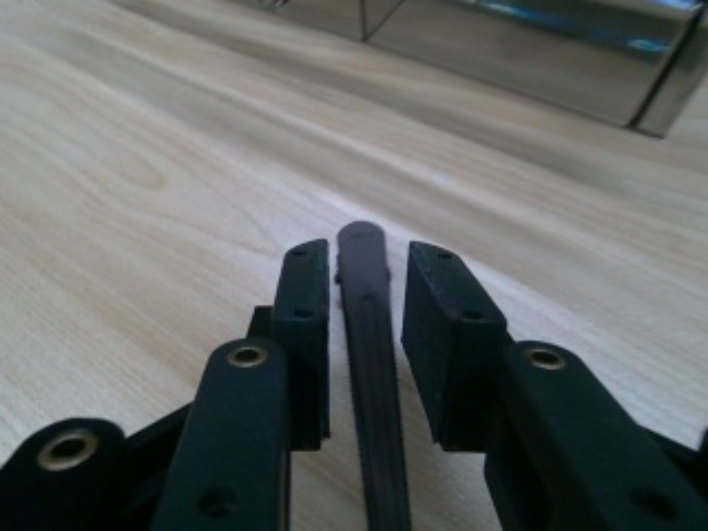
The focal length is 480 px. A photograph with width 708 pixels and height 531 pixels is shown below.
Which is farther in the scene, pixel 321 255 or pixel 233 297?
pixel 233 297

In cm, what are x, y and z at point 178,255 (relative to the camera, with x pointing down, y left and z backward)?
(-0.3, 5.0, -13.5)

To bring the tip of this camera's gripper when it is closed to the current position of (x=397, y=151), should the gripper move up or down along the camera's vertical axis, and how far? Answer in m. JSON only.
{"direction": "up", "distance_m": 0.043}

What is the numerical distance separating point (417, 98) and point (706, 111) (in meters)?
0.092

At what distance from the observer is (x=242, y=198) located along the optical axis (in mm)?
146

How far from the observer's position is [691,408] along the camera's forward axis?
10.9 centimetres

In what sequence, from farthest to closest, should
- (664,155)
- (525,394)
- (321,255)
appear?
1. (664,155)
2. (321,255)
3. (525,394)

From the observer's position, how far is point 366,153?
0.507 feet

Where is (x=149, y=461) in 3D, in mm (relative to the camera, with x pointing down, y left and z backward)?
(25, 26, -60)

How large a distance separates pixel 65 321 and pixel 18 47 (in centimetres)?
14.6

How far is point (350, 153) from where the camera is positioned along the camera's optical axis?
155mm

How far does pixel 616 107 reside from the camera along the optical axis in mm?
161

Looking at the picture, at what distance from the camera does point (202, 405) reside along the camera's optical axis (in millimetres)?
59

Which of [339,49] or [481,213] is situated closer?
[481,213]

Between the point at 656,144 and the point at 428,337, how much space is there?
115 millimetres

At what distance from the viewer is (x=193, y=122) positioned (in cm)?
16.6

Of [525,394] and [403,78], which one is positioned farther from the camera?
[403,78]

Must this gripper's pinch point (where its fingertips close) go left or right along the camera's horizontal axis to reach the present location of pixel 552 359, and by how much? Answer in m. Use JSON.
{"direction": "right", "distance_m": 0.026}

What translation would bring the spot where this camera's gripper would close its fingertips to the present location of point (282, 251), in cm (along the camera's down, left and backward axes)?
(-1.0, 2.3, -2.2)

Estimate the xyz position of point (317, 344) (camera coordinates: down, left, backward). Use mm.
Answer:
(12, 6, -73)

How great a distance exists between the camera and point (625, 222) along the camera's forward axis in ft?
0.448

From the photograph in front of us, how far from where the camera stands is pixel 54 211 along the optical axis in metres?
0.146

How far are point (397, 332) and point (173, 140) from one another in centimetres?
10.8

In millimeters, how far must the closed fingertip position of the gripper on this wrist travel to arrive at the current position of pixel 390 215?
35

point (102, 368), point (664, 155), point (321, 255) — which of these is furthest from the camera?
point (664, 155)

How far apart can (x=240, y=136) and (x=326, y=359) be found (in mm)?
108

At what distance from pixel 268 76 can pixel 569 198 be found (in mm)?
113
